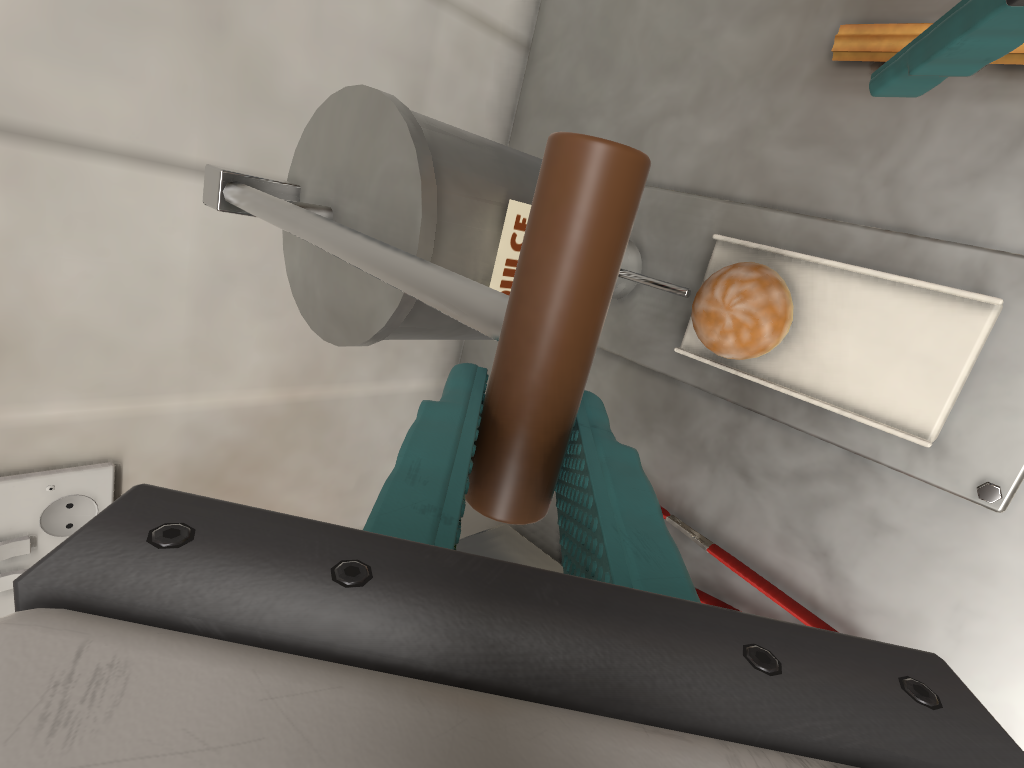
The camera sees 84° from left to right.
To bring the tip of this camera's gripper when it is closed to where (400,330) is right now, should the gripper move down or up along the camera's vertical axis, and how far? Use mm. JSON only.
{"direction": "up", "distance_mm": 40}

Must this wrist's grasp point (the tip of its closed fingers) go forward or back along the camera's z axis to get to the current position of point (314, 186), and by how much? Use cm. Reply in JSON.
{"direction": "forward", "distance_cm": 15.9}

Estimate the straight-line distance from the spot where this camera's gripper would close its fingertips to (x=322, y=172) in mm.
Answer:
234

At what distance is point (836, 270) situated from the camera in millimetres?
404

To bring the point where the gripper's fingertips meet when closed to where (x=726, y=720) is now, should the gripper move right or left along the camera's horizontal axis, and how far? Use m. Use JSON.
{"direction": "right", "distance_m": 0.020}

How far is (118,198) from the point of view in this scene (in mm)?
413

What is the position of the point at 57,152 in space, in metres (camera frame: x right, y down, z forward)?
(-0.305, -0.155, 0.380)

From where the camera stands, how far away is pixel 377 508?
0.097 metres

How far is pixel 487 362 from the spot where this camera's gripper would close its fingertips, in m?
0.510

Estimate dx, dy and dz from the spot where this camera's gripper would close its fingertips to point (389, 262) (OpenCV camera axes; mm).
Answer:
(-46, -52, 15)

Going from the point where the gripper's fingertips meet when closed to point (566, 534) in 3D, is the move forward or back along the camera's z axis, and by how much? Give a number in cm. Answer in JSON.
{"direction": "back", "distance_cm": 4.8}

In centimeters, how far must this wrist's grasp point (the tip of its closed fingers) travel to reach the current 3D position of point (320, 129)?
25.2

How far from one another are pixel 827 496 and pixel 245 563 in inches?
18.95

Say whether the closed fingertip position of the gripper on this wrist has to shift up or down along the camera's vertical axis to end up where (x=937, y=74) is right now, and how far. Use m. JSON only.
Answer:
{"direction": "up", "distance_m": 0.140}

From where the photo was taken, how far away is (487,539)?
0.625m

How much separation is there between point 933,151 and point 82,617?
0.508 meters

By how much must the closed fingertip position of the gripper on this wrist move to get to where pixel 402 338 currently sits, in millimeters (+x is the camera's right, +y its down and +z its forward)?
(-71, -37, 169)

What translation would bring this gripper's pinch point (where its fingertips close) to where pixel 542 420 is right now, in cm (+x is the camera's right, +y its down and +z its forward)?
(0.5, 0.1, -4.0)

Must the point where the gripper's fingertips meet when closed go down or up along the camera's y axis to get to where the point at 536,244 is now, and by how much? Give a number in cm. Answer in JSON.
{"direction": "up", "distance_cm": 4.2}

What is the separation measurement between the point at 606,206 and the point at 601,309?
0.025 m
